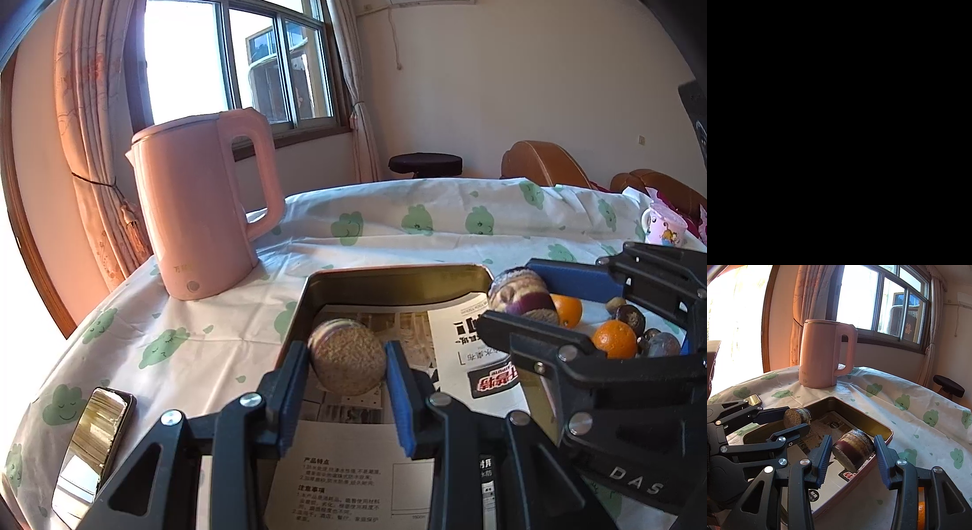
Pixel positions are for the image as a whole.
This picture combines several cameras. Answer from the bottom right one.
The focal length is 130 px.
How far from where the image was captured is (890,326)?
138.5cm

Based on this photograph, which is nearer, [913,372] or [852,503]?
[852,503]

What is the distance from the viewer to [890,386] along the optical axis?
0.351 meters

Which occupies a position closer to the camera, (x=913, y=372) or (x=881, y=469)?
(x=881, y=469)

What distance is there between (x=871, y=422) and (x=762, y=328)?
1.062 meters

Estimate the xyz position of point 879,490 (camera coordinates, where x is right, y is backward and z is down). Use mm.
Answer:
(54, -132, 131)

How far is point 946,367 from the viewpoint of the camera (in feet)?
5.362

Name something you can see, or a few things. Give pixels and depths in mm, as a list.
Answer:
- purple-layered jar [854,451]: 96 mm

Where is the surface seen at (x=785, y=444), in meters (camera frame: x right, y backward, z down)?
(-0.053, -0.108, 0.045)

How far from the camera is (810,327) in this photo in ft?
1.036

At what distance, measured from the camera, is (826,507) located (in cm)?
9.0

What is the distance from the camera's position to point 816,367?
1.214 feet

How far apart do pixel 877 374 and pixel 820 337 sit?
21.2cm

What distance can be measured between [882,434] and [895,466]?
13.9cm

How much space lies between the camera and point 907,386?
0.329 meters

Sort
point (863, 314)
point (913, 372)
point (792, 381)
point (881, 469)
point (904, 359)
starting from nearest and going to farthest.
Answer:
1. point (881, 469)
2. point (792, 381)
3. point (863, 314)
4. point (904, 359)
5. point (913, 372)

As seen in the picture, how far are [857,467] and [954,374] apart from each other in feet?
8.276

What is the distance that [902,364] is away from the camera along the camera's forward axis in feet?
5.354
